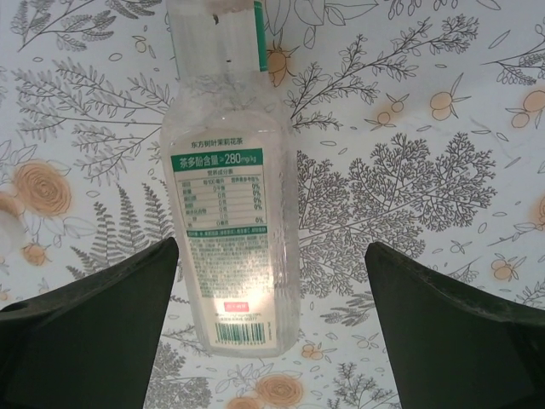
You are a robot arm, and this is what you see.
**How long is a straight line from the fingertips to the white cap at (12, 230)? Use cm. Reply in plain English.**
Straight-line range from the fingertips to the white cap at (12, 230): 21.0 cm.

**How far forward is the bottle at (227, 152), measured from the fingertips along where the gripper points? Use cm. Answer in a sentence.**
In the pointing direction, the distance still to close between the jaws and the bottle at (227, 152) is 3.0 cm.

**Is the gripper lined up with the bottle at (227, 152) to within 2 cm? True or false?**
false

